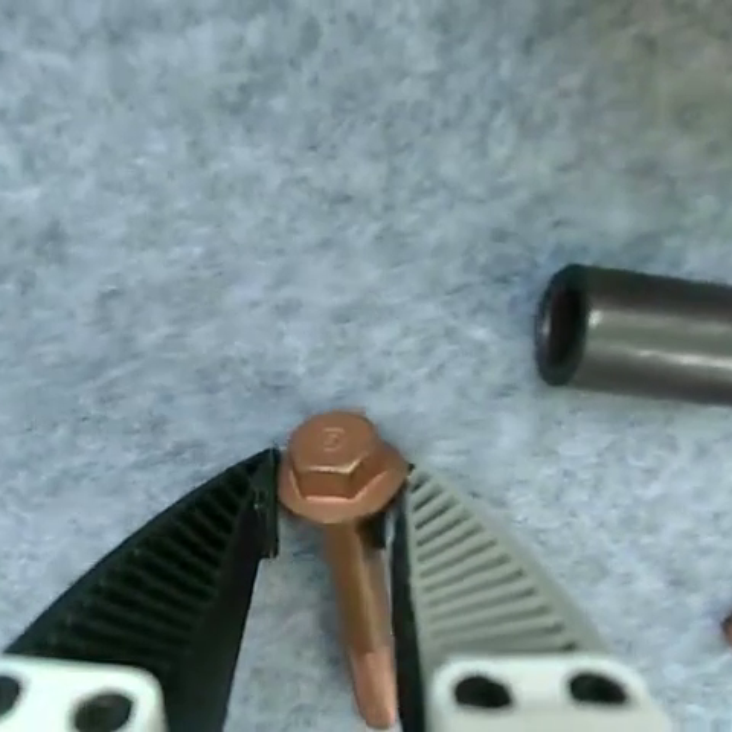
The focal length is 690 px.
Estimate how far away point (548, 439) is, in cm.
13.3
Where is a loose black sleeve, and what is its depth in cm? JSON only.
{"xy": [668, 340], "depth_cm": 10.9}
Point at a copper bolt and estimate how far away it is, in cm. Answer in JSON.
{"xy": [346, 537], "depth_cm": 11.8}
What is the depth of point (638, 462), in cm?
13.4
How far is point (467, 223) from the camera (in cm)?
11.7
